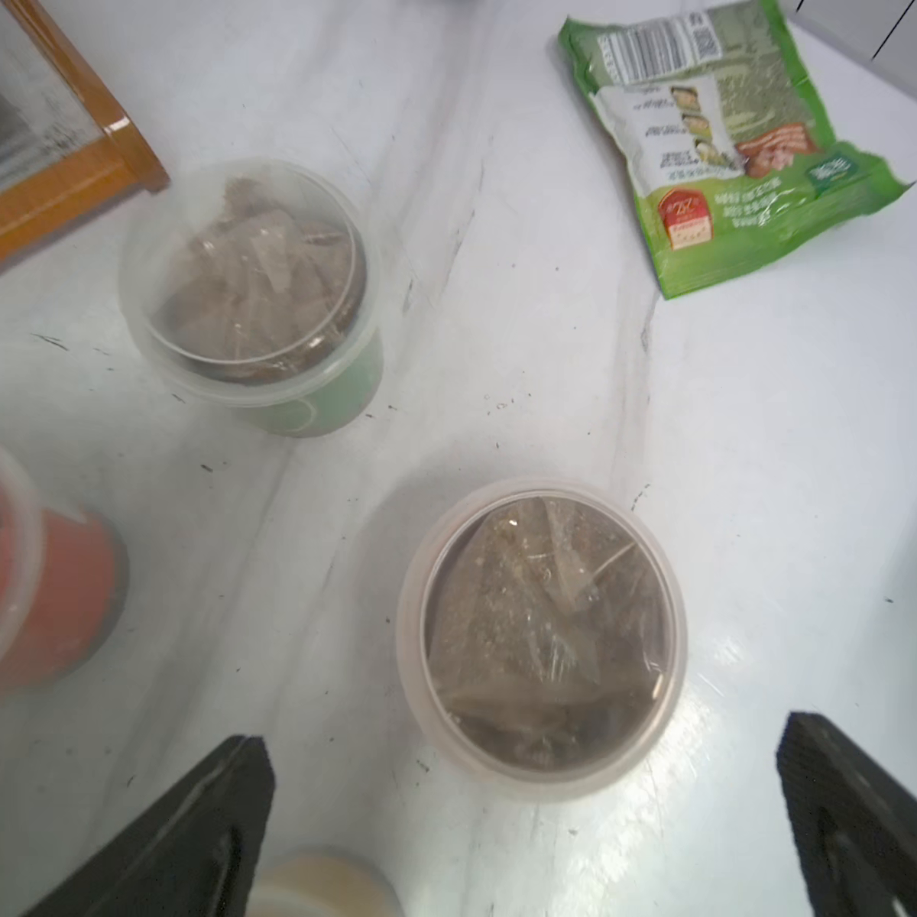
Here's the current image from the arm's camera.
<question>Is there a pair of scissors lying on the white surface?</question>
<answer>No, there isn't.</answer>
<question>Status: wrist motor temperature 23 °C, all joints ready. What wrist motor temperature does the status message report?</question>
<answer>The wrist motor temperature is 23 °C.</answer>
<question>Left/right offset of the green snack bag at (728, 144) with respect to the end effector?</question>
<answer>10.8 cm to the right.</answer>
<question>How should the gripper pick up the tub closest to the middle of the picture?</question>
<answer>Grip it gently around its sides and keep it upright so the plastic isn't crushed.</answer>
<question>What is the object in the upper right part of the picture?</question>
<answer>A green plastic food packet</answer>
